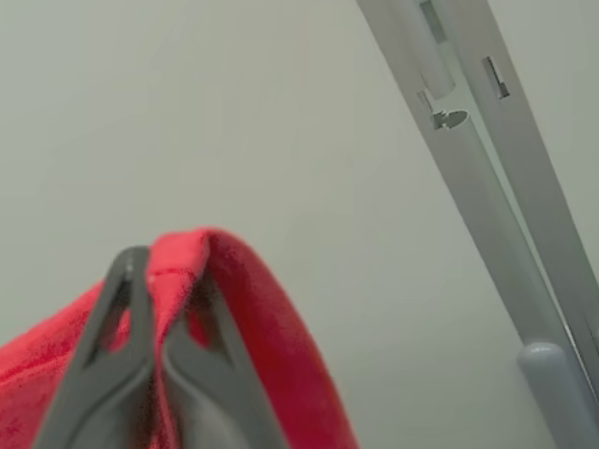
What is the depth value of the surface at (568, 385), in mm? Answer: 667 mm.
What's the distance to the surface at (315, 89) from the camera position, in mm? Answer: 572 mm.
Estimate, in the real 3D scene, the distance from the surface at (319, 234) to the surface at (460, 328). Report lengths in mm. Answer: 157 mm.
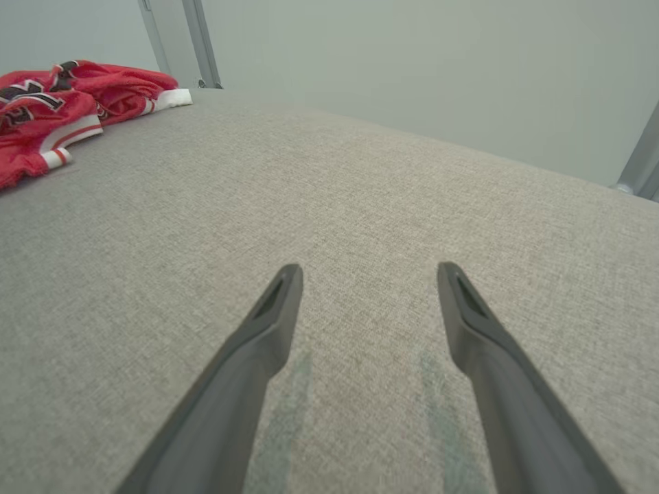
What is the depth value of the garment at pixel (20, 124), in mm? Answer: 277 mm.
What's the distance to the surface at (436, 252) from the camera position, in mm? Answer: 172 mm.
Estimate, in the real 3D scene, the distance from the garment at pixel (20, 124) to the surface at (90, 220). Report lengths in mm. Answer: 141 mm.
